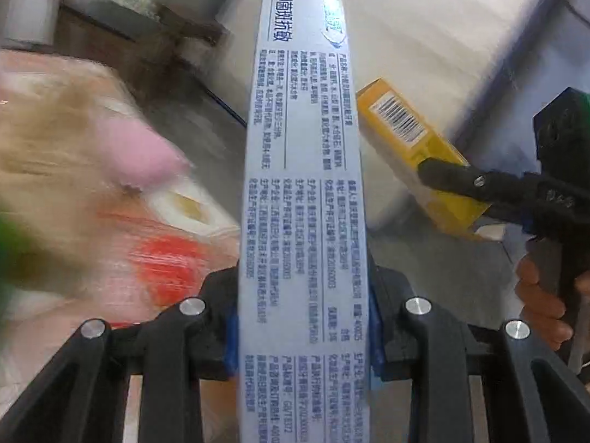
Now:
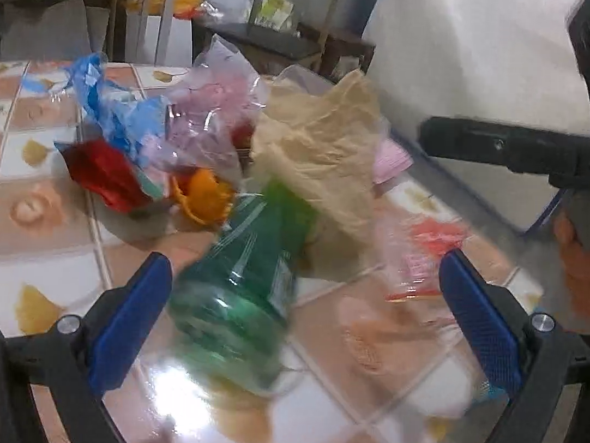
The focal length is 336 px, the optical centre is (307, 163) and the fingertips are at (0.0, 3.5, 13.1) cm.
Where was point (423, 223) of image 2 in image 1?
[160, 239]
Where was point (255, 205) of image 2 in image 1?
out of view
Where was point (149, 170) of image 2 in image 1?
out of view
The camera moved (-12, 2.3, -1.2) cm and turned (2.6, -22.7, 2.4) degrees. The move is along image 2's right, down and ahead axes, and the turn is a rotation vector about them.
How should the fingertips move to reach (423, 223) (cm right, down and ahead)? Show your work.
In image 1: (160, 239)
Lens distortion: too large to triangulate
Depth ≈ 29.0 cm
Right of the camera ≈ 10.5 cm
Down from the camera ≈ 5.5 cm
Offset = (right, down, depth) − fingertips = (10.5, 5.5, 29.0) − (0.0, 3.5, 13.1) = (10.5, 2.0, 15.9) cm
Would closing now pinch that exact spot? no
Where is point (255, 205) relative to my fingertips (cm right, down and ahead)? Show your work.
In image 1: out of view, so can't triangulate
Depth ≈ 20.7 cm
Right of the camera = (x − centre x) × depth ÷ focal length = (255 − 307) × 20.7 ÷ 336 = -3.2 cm
Down from the camera = (y − centre y) × depth ÷ focal length = (205 − 163) × 20.7 ÷ 336 = 2.6 cm
Offset = (right, down, depth) − fingertips = (-3.2, 2.6, 20.7) − (0.0, 3.5, 13.1) = (-3.2, -0.9, 7.6) cm
Would closing now pinch that exact spot? no
